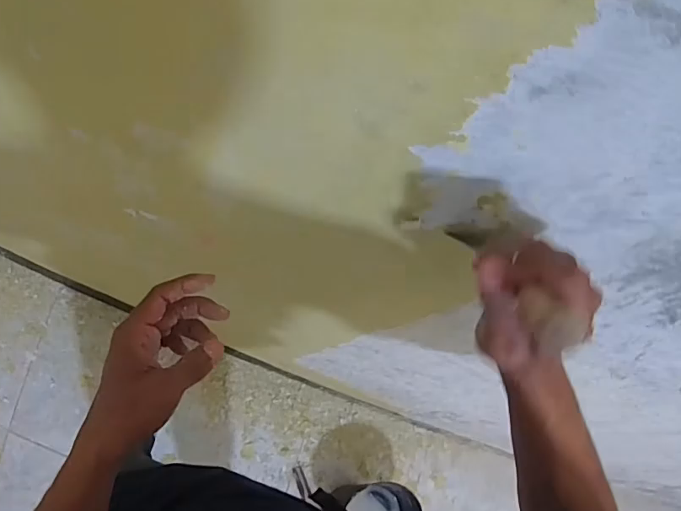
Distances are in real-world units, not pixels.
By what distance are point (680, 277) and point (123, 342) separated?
426 mm

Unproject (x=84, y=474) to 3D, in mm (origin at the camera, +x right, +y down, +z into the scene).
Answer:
(-187, 160, 321)

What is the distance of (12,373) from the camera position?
1.148m

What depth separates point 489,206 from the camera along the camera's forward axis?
1.163 ft

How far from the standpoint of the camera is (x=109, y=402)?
0.345 meters

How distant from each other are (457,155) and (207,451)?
1.208 metres

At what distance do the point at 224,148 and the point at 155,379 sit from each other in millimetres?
186

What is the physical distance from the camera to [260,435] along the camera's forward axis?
134.5 centimetres

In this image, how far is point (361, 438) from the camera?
1422 mm

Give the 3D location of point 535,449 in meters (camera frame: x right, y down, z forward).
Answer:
(0.152, 0.147, 0.359)

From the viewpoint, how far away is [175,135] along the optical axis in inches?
15.60

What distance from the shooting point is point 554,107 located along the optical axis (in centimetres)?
25.0

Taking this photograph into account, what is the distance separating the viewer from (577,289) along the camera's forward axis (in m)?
0.260

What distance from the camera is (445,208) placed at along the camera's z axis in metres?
0.377

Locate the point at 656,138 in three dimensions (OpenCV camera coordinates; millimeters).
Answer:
(170, -65, 237)
